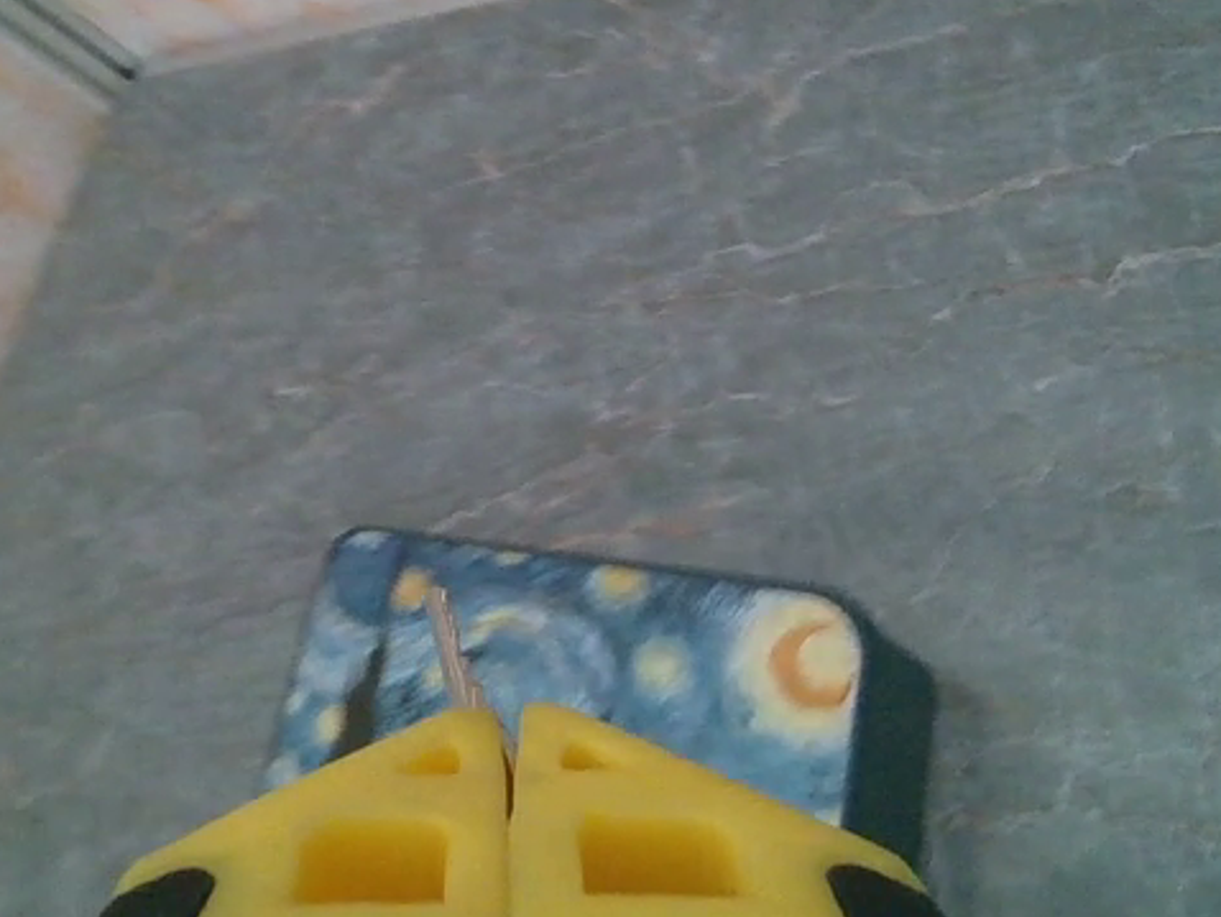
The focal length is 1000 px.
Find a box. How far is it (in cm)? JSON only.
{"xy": [708, 660], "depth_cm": 23.9}
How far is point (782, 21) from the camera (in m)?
0.399
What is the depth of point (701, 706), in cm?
23.7
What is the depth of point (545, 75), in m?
0.464
